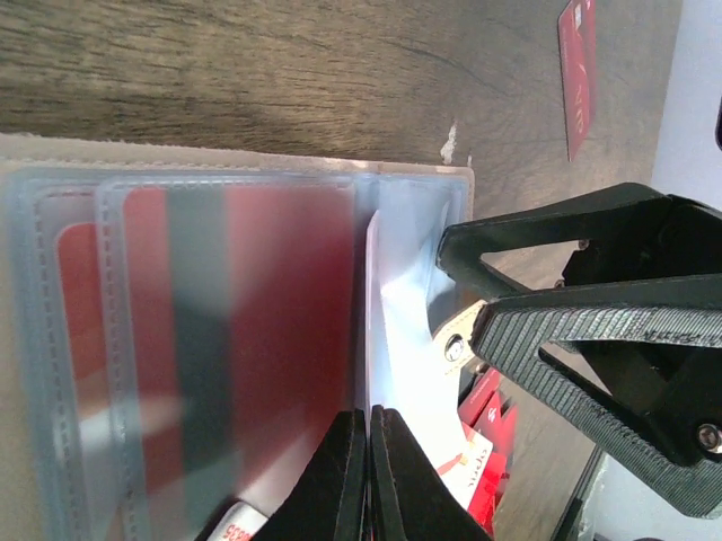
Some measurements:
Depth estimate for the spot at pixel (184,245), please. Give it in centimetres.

8.3 cm

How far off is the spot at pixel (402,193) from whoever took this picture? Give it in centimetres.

13.4 cm

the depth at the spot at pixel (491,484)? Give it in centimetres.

23.4 cm

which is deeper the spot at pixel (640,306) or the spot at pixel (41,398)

The spot at pixel (640,306)

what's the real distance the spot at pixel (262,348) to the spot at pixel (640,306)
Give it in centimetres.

8.6 cm

